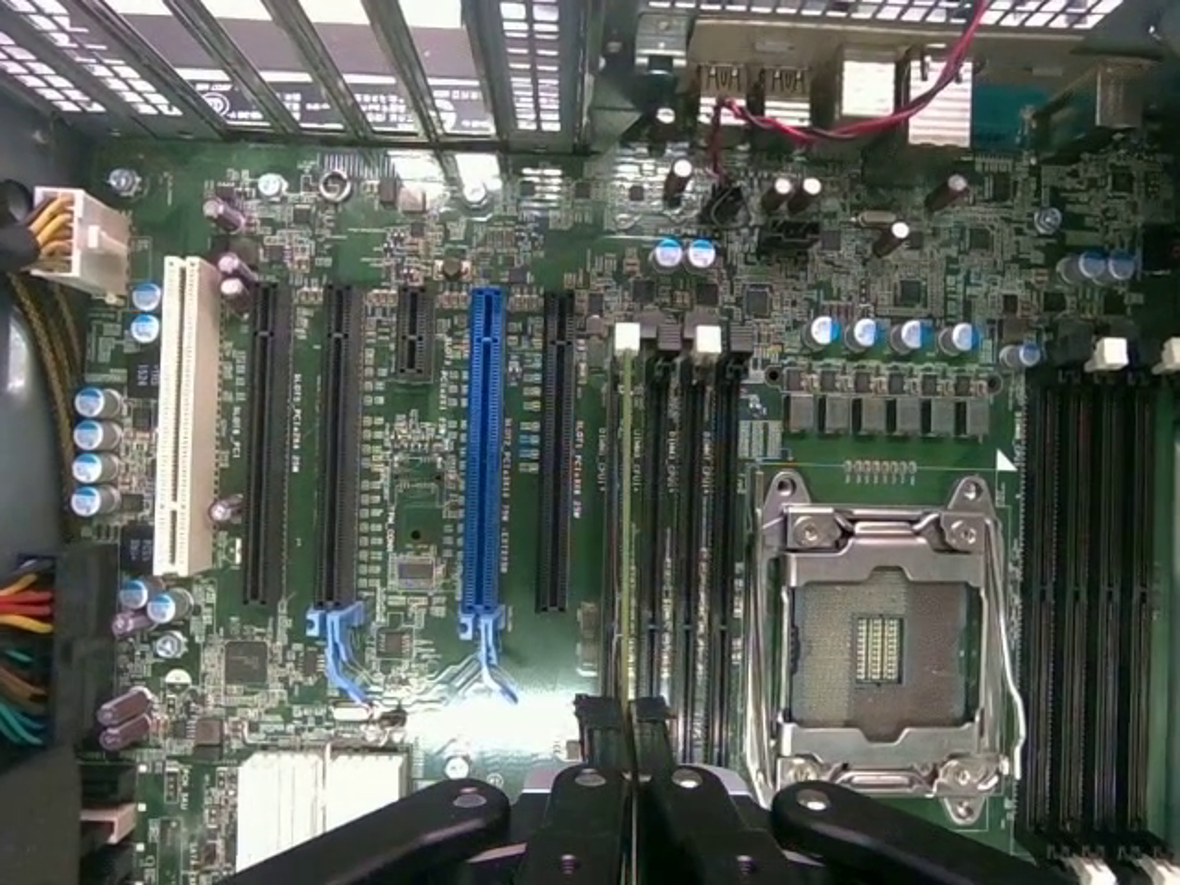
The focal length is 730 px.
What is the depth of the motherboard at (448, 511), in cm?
21.7
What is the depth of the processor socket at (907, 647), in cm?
21.7
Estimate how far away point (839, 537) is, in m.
0.213
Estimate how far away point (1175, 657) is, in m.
0.219
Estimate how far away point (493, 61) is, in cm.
16.8
